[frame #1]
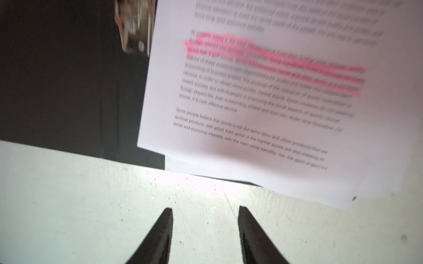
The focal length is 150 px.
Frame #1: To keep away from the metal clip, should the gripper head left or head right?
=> Right.
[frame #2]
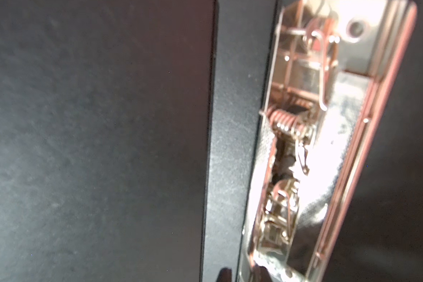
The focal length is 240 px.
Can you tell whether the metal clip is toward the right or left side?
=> Right.
